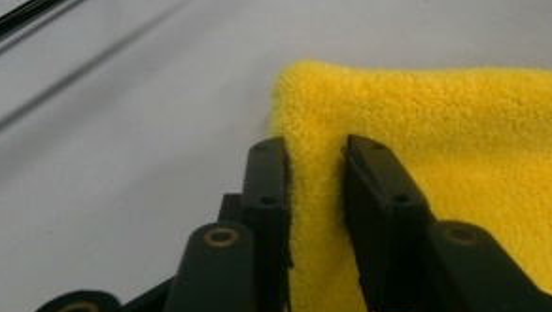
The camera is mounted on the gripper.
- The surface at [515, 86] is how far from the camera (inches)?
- Roughly 4.0 in.
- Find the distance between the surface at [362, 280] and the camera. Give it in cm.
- The camera is 8.5 cm from the surface at [362, 280].
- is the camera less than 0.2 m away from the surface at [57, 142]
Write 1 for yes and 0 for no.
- 1
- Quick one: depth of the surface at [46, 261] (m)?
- Its depth is about 0.105 m.
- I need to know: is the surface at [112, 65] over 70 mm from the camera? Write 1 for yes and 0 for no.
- 1
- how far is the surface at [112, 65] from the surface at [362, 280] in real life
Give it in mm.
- Around 96 mm.
